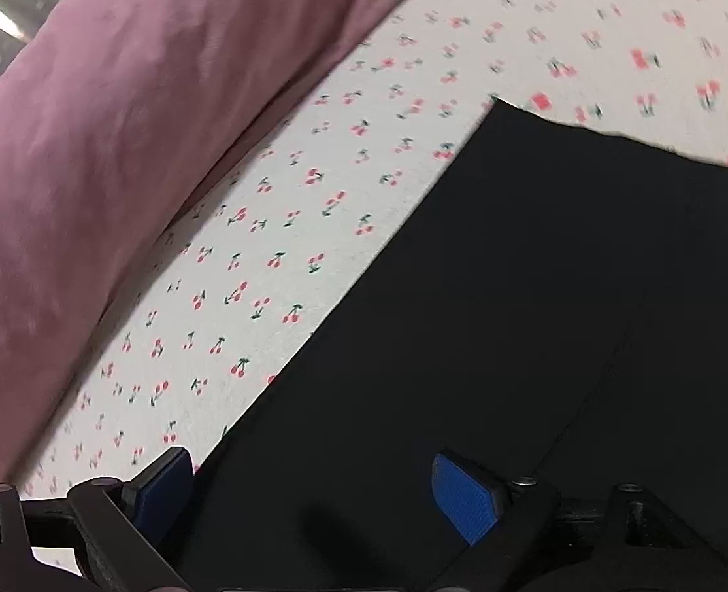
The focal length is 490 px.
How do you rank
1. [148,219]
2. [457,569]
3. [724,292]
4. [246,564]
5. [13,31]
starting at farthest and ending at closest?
[13,31] > [148,219] > [246,564] > [724,292] > [457,569]

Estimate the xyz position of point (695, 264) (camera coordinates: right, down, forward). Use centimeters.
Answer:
(10.7, -1.2, 12.8)

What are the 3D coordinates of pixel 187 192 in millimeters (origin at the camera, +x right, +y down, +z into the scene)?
(-129, -78, 336)

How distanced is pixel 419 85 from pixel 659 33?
0.143m

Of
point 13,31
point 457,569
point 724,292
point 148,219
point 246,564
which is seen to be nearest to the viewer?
point 457,569

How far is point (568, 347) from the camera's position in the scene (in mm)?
144

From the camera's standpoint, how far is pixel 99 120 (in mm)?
284

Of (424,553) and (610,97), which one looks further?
(610,97)

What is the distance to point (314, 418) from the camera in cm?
19.0

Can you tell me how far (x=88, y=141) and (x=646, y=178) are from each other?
0.327 meters

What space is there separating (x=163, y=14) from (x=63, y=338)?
260 millimetres

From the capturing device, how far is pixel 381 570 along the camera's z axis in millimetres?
127

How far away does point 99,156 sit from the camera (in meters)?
0.290

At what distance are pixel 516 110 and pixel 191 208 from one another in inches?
9.80

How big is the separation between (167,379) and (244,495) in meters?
0.105

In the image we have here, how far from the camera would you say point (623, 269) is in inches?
5.65

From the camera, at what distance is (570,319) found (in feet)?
0.485

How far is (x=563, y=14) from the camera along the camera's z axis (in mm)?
223

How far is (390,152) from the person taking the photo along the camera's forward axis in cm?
24.8

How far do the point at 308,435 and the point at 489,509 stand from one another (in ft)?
0.355

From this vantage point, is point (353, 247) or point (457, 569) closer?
point (457, 569)

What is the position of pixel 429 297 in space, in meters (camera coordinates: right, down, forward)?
(0.026, 0.001, 0.188)

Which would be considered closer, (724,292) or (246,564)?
(724,292)
